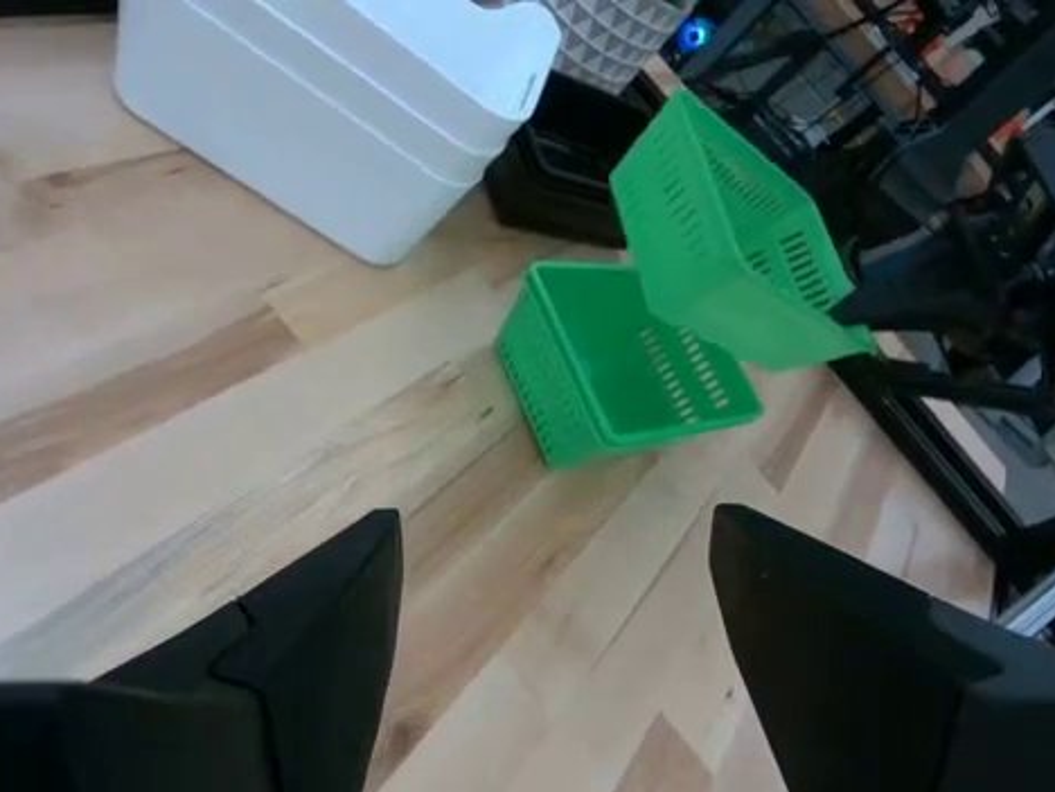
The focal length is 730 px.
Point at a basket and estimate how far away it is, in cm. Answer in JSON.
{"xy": [736, 258], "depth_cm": 30.7}
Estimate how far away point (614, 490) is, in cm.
44.9
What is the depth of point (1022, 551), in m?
0.682
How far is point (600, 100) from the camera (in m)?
0.568
